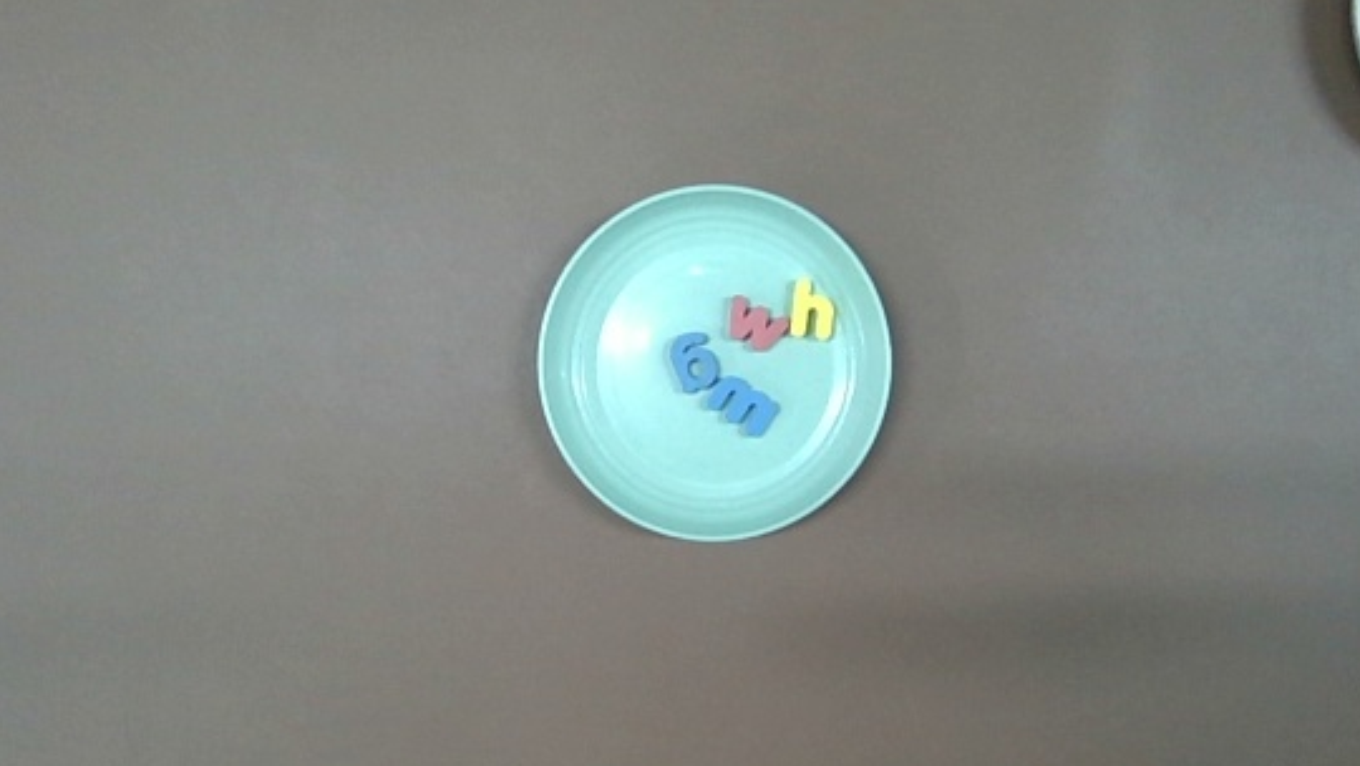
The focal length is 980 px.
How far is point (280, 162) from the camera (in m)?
0.57
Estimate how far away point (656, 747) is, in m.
0.61
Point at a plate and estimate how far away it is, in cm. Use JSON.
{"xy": [714, 346], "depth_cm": 57.3}
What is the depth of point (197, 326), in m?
0.58
